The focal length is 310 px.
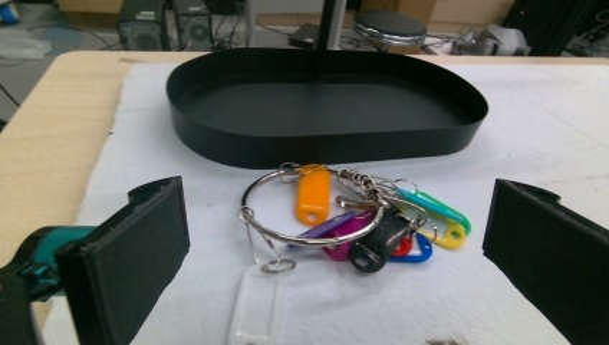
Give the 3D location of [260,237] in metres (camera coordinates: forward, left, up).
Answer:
(0.189, 0.027, -0.040)

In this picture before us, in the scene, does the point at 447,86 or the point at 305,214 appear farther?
the point at 447,86

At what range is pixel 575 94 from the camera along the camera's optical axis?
16.84 inches

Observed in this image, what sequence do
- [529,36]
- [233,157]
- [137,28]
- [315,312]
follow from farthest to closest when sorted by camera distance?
1. [529,36]
2. [137,28]
3. [233,157]
4. [315,312]

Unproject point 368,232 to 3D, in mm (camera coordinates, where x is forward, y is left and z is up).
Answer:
(167, -34, -32)

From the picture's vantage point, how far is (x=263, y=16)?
2479 millimetres

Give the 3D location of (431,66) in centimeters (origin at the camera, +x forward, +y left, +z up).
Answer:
(35.8, -14.6, 12.2)

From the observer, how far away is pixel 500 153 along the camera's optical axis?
29.1cm

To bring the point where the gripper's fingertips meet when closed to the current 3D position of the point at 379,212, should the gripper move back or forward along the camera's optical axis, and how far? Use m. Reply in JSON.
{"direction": "forward", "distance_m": 0.067}

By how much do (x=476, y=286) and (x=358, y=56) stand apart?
0.270 metres

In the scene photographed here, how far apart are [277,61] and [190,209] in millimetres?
204

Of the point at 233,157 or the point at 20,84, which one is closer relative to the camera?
the point at 233,157

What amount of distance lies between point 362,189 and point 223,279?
10.8 cm

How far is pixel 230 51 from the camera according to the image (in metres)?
0.313

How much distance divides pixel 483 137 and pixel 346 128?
14.1 cm

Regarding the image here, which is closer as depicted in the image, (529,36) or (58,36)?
(58,36)

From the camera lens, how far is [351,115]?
30.5cm

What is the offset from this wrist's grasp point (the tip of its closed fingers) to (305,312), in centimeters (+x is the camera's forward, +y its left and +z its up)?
(4.5, 0.9, -6.4)

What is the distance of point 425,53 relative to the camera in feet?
8.219

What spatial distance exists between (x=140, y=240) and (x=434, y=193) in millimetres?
217

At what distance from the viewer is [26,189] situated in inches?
8.49

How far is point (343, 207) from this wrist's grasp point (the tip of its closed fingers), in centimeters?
10.1

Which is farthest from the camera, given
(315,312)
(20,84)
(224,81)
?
(20,84)

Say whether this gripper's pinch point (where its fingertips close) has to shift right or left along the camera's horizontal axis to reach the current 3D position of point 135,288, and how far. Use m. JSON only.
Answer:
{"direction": "left", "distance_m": 0.045}

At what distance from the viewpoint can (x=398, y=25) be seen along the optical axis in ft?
4.293

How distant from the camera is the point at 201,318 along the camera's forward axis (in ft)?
0.493

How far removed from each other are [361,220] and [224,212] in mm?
87
